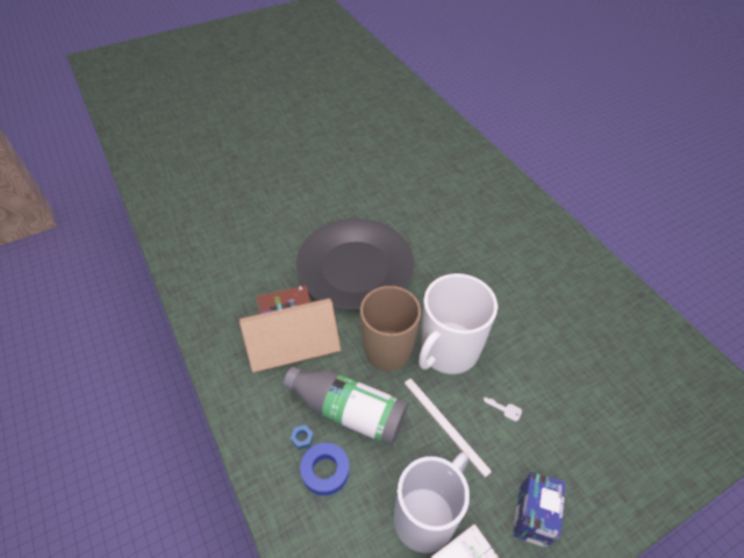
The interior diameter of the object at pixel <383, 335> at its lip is 7.5 centimetres.
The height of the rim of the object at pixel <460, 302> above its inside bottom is 11.3 centimetres.
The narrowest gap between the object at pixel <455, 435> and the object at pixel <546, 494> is 3.9 centimetres.
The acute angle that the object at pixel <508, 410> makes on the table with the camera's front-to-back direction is 61°.
